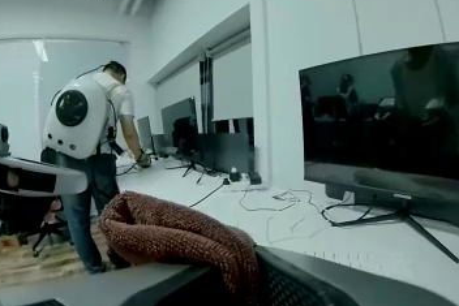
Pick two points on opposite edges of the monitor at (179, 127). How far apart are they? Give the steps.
Actual size ≈ 33.7 cm
Opposite edges: (177, 102), (183, 154)
Size in pixels = √((183 − 177)² + (154 − 102)²) = 52 px
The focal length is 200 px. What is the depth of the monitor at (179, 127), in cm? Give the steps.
Distance from the camera = focal length × actual size ÷ size in pixels = 200 × 33.7 ÷ 52 = 129.6 cm
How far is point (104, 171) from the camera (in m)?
1.121
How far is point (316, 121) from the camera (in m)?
0.578
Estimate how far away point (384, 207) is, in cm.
52.8
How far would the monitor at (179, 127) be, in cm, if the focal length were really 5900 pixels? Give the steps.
Distance from the camera = focal length × actual size ÷ size in pixels = 5900 × 33.7 ÷ 52 = 3823.7 cm
